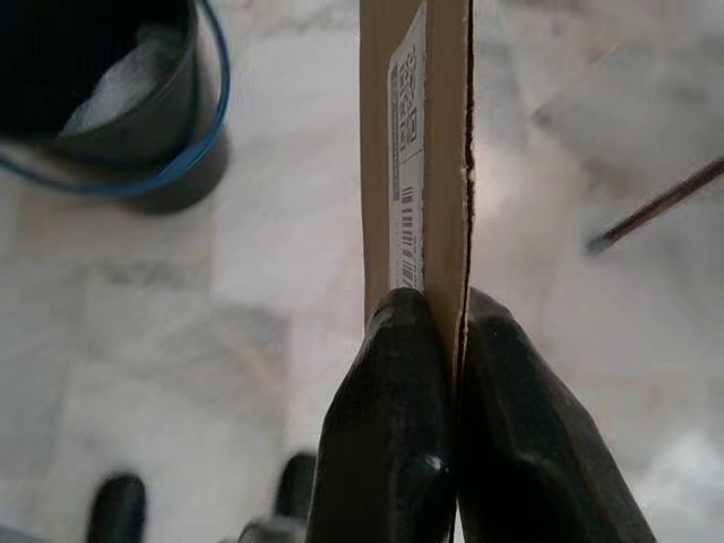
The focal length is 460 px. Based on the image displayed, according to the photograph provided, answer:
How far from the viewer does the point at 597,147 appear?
831 mm

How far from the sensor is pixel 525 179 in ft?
2.655

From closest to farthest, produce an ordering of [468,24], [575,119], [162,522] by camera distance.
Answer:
[468,24] < [162,522] < [575,119]

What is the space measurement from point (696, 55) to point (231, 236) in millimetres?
926

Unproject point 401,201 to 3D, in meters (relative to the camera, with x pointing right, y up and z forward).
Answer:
(0.010, 0.018, 0.120)

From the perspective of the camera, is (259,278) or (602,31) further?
(602,31)

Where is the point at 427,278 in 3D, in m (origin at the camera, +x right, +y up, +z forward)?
(0.014, -0.002, 0.096)

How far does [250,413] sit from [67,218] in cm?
44.4

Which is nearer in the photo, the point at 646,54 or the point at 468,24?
the point at 468,24

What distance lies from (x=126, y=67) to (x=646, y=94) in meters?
0.881

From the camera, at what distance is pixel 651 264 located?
81.4 centimetres

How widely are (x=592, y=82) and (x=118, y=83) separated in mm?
795

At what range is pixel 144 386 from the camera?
651 millimetres

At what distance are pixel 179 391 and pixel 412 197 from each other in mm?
634

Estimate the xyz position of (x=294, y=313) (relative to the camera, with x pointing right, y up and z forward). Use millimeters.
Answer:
(-99, -67, 685)

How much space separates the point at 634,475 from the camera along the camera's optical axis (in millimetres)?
698

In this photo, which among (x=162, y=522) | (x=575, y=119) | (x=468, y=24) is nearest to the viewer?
(x=468, y=24)

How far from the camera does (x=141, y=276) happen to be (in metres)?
0.699

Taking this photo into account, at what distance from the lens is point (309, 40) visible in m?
0.817

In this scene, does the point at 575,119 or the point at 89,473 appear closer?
the point at 89,473

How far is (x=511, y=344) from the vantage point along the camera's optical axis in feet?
0.213

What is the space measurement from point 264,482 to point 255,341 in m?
0.193

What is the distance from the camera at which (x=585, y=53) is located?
2.819 feet
